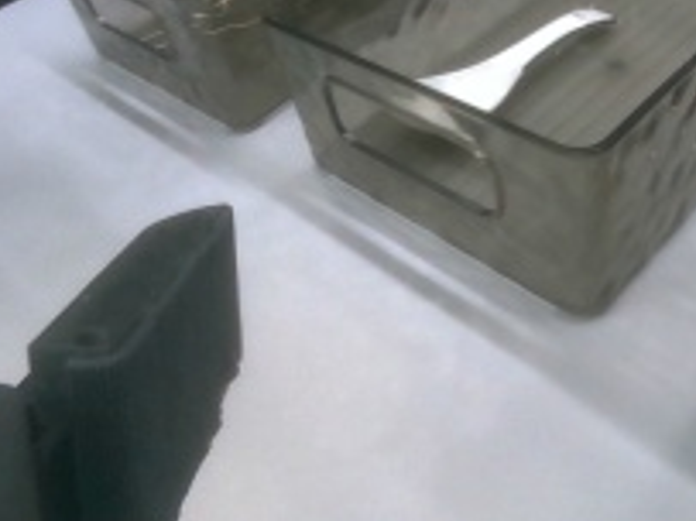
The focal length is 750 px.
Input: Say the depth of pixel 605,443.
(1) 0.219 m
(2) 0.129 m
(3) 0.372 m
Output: 1
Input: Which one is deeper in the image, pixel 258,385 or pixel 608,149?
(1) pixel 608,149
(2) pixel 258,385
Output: 2
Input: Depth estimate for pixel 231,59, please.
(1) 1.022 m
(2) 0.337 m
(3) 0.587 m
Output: 2
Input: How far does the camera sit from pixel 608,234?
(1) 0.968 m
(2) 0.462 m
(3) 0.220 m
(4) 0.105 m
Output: 3
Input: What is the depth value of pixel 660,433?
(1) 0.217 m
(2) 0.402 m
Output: 1
